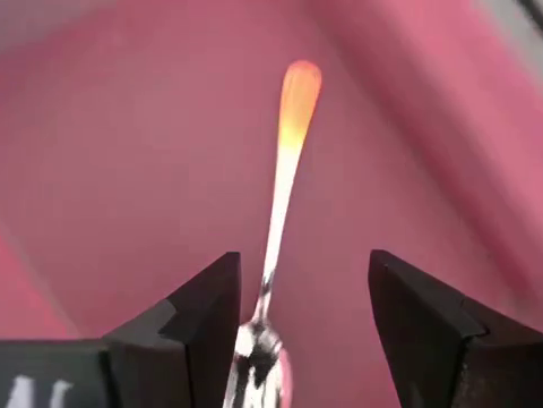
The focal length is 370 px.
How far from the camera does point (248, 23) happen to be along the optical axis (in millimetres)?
186

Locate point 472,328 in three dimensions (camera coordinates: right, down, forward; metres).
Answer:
(0.034, 0.021, 0.063)

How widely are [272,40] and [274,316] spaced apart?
136 millimetres

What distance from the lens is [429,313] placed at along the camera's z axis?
7.1 centimetres

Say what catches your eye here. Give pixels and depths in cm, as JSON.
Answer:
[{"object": "spoon", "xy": [284, 170], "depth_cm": 17.8}]

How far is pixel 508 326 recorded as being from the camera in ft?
0.208

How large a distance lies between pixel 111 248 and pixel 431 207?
6.17 inches

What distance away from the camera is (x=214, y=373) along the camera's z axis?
0.243 ft

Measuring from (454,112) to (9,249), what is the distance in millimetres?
205

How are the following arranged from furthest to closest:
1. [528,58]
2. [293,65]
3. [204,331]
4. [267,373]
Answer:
[528,58] > [293,65] > [267,373] > [204,331]

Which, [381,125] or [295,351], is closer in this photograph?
[295,351]

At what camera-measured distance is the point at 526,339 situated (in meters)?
0.059

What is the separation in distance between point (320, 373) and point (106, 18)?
0.192m

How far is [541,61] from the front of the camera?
0.227 meters

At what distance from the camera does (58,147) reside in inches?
6.27

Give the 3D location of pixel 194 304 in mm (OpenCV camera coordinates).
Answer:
(-15, 19, 70)

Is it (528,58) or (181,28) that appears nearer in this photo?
(181,28)

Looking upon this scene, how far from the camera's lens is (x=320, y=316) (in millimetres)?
170
